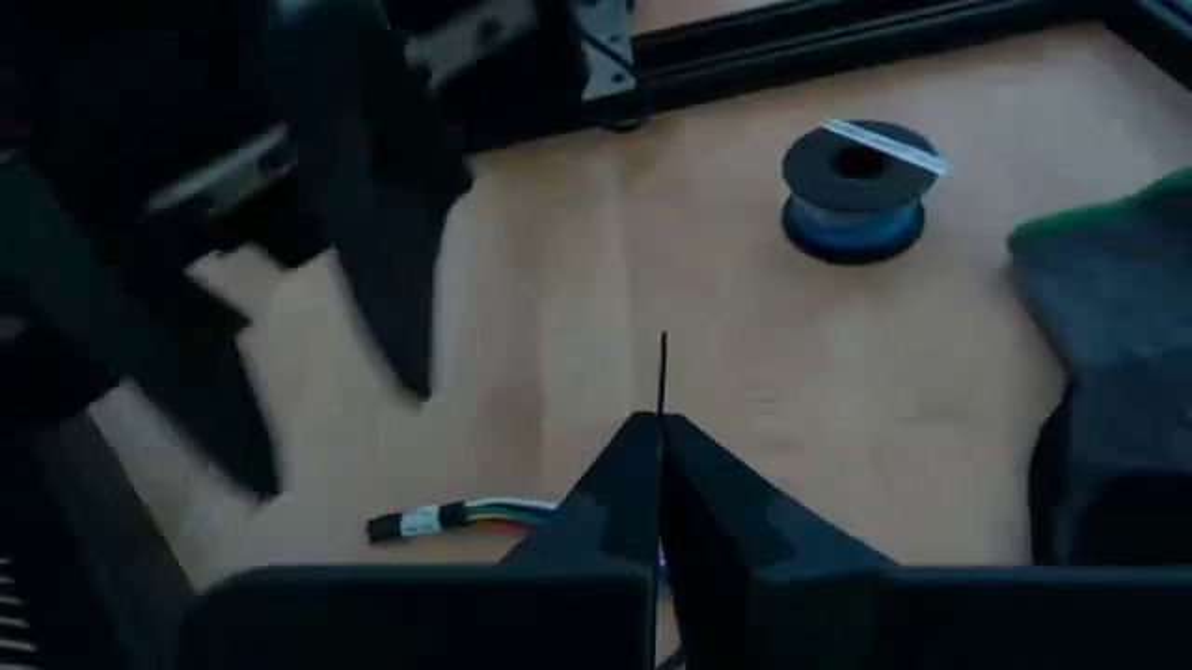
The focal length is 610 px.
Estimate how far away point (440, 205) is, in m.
0.155
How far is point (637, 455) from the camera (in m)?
0.087
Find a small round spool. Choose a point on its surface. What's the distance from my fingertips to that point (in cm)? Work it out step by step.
Where the fingertips would meet: at (662, 441), depth: about 10.9 cm
Small round spool: at (853, 214), depth: about 26.5 cm
Forward = object depth - fingertip depth = 26.5 - 10.9 = 15.6 cm
Right of the fingertips: about 10.0 cm
Down from the fingertips: about -7.3 cm
Total distance = sqrt(forward^2 + right^2 + down^2) = sqrt(15.6^2 + 10.0^2 + (-7.3)^2) = 19.9 cm
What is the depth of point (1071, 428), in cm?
20.3
